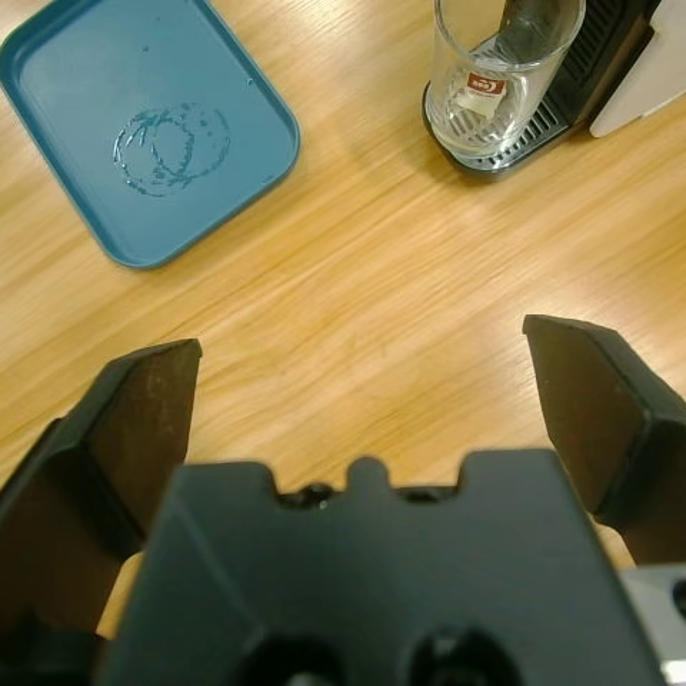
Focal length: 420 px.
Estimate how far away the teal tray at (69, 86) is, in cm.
31.8
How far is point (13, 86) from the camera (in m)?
0.329
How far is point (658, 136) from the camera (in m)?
0.298
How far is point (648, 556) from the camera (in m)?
0.079
